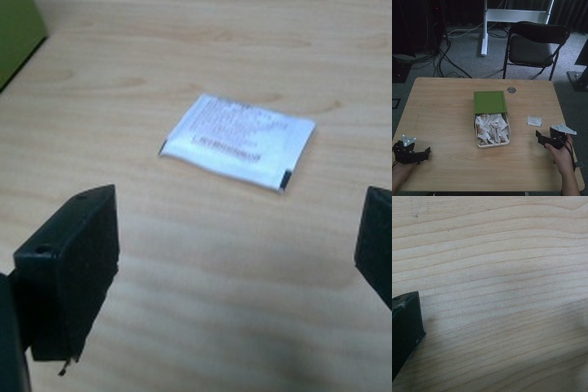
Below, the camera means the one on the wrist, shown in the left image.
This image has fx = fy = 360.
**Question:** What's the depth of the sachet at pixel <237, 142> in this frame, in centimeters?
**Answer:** Approx. 17.8 cm.

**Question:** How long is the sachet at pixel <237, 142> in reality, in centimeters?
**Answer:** Approx. 6.4 cm.

